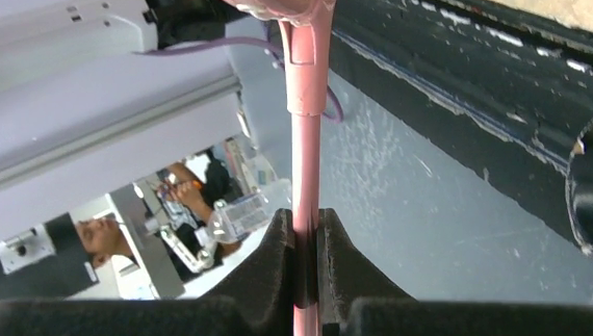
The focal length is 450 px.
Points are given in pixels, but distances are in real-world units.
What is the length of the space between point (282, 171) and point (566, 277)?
637 millimetres

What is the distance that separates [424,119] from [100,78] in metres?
0.625

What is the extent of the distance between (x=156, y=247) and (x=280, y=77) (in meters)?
0.787

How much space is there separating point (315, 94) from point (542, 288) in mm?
293

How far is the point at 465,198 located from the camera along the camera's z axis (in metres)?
0.354

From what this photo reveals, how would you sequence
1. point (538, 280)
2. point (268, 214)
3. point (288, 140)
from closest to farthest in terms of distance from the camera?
point (538, 280) → point (288, 140) → point (268, 214)

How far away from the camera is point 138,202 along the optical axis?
1269mm

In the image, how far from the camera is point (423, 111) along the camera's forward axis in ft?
1.158

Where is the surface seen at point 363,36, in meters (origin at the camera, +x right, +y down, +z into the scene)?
(0.058, -0.113, 0.388)

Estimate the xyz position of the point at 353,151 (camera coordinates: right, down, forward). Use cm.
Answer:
(6.5, -1.9, 51.7)

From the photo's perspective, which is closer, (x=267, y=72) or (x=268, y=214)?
(x=267, y=72)

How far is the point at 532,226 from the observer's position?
0.296 metres

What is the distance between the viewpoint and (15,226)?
2.869 feet

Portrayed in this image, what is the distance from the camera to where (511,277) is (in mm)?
344

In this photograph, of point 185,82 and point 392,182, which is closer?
point 392,182

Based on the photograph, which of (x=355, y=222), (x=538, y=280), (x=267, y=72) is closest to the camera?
(x=538, y=280)

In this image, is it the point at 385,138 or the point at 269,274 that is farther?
the point at 385,138

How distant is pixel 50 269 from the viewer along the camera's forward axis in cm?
115.7

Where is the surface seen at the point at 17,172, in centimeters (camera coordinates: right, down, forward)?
(-48.4, 0.7, 79.5)

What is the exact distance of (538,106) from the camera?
0.252 metres

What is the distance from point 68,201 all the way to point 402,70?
784 mm

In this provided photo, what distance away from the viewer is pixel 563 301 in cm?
29.9

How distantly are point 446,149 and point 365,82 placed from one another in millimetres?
110
